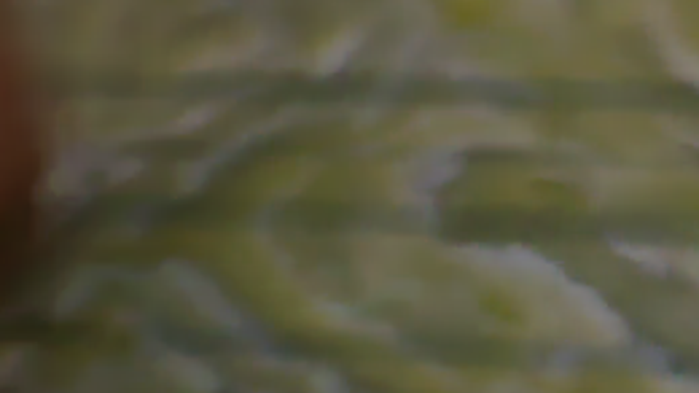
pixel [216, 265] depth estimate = 0.380 metres
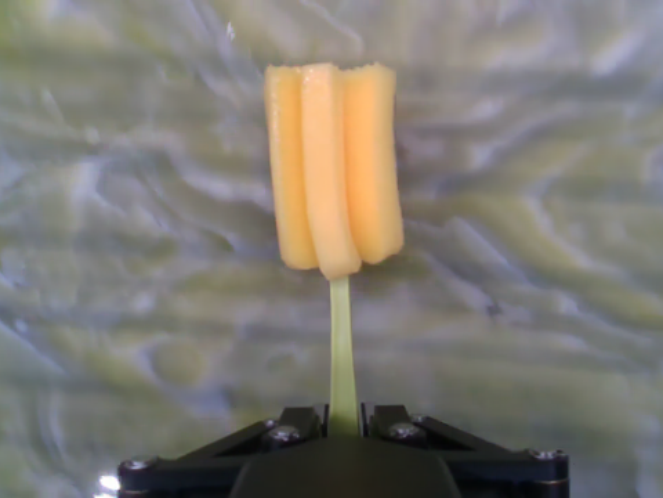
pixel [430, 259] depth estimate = 0.271 metres
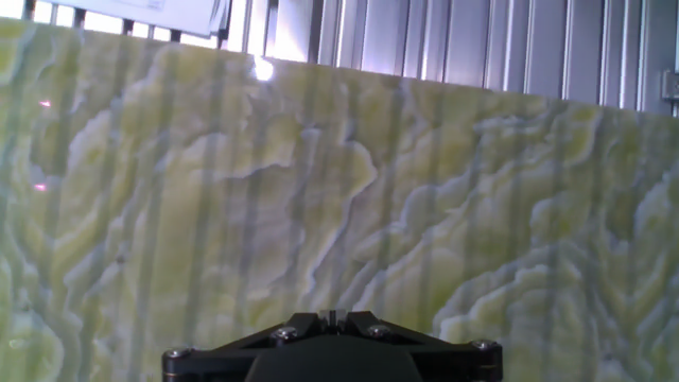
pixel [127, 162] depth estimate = 0.404 metres
